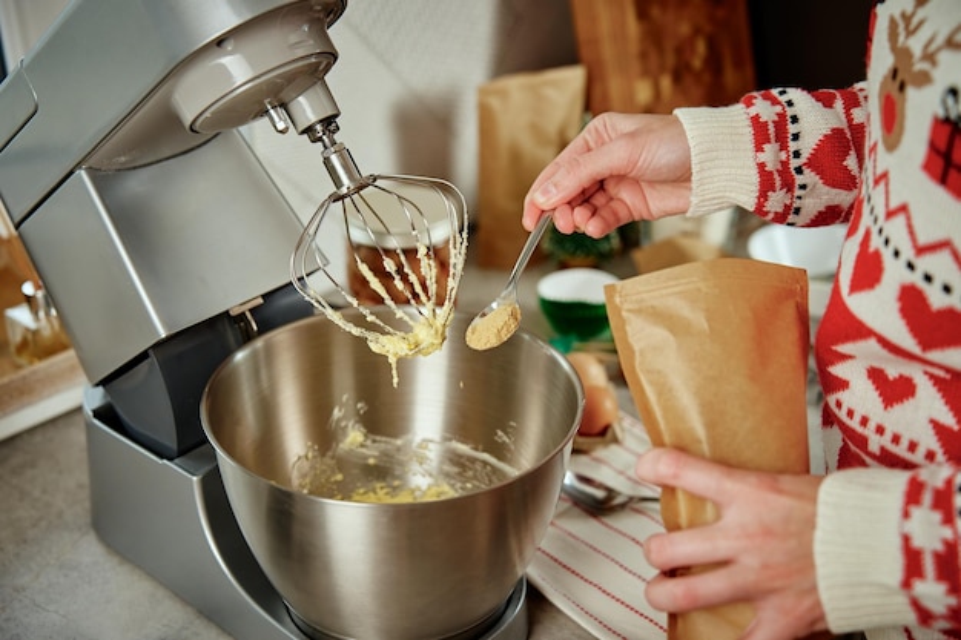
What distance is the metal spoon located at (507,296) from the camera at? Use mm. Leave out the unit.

937

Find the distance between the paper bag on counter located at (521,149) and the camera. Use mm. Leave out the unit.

1387

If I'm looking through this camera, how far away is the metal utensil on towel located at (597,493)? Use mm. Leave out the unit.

1036

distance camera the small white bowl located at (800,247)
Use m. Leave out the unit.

1.358

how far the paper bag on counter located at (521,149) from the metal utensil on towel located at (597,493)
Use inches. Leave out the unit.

17.9

